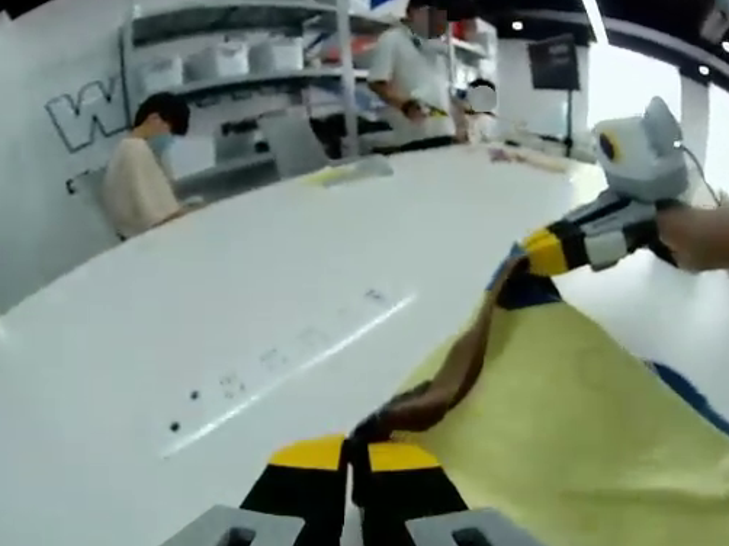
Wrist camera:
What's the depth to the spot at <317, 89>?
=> 2410 mm
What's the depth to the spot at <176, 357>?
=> 256 mm
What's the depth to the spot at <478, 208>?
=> 573 mm
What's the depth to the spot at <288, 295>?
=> 342 mm
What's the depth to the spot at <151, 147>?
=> 911 mm
